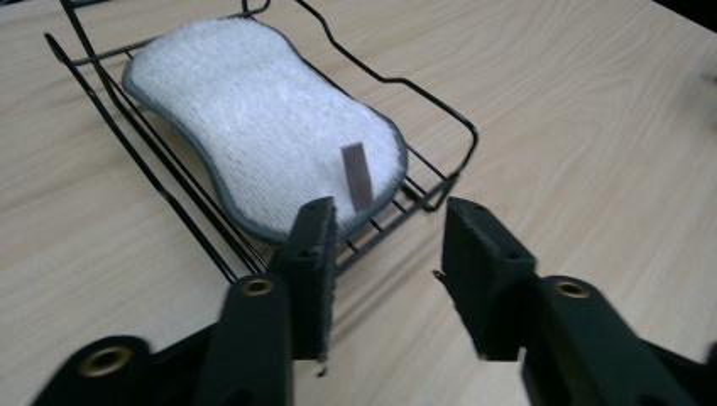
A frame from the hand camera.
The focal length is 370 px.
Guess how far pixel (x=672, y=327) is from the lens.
About 215 millimetres.
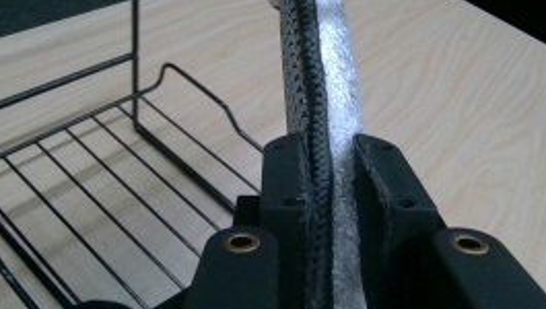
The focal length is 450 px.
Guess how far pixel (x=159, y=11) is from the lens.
About 424 millimetres.
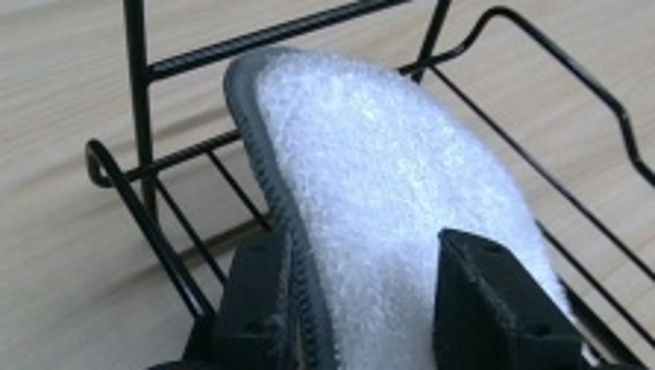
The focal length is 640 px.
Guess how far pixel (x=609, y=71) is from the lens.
About 298 millimetres.
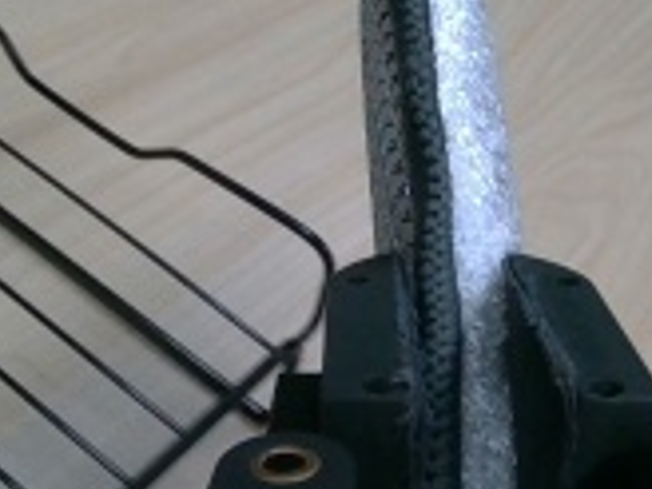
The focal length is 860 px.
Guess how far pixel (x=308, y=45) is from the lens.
About 394 millimetres.
